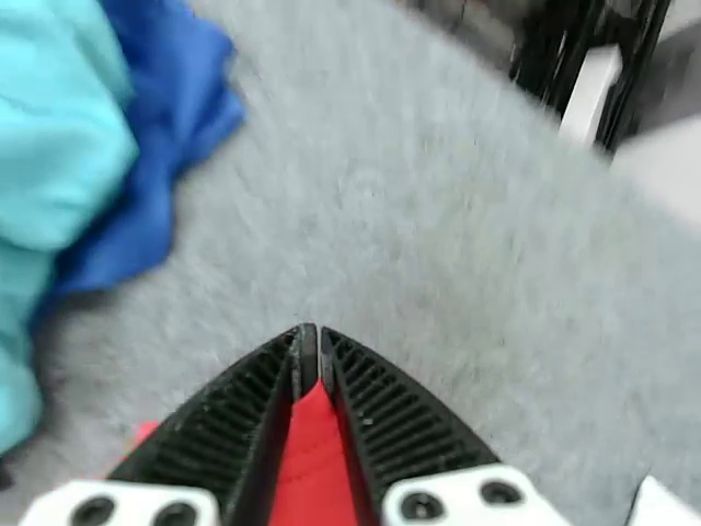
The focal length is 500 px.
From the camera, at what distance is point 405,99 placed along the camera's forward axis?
33.3 cm

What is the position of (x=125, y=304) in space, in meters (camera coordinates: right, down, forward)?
(-0.112, 0.025, 0.265)

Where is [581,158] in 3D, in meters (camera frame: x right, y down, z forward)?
(0.180, -0.073, 0.368)

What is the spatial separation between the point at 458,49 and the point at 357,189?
129 mm

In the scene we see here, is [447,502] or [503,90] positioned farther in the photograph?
[503,90]

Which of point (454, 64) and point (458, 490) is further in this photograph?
point (454, 64)

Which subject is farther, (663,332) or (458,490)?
(663,332)

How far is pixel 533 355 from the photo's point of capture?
0.334 m

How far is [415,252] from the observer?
0.320m

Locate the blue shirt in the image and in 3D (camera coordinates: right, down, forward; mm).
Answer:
(165, 152), at (-93, -57, 271)

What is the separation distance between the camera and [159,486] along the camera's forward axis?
77 mm

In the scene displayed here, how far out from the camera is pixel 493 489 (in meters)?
0.076

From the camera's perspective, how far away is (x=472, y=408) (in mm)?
316

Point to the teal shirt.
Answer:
(45,130)

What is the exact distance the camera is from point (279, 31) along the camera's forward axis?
31.4 cm

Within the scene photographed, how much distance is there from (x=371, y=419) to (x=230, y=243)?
0.205 metres

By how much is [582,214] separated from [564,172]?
3.3 centimetres

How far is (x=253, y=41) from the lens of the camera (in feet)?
1.011

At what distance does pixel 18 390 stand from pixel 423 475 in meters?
0.206
